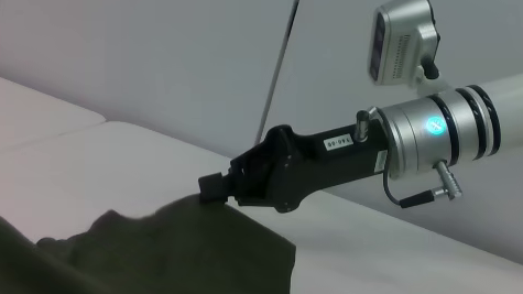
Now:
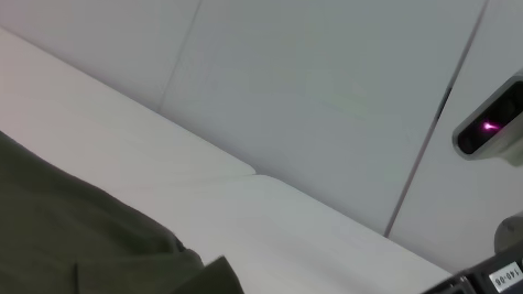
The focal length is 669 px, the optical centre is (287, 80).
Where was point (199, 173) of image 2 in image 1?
[36, 133]
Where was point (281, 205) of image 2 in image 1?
[135, 152]
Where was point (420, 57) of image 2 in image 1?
out of view
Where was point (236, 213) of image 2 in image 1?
[81, 171]
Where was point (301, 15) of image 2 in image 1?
out of view
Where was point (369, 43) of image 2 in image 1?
out of view
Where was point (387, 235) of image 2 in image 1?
hidden
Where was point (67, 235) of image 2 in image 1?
out of view
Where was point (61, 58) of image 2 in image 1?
out of view
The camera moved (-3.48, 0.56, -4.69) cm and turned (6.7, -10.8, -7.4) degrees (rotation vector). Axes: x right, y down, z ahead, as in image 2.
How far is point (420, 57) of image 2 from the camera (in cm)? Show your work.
Match in image 1: out of view, so can't triangulate
Depth by eye ≈ 86.4 cm
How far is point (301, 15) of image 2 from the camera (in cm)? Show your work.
Match in image 1: out of view, so can't triangulate
Depth by eye ≈ 93.0 cm
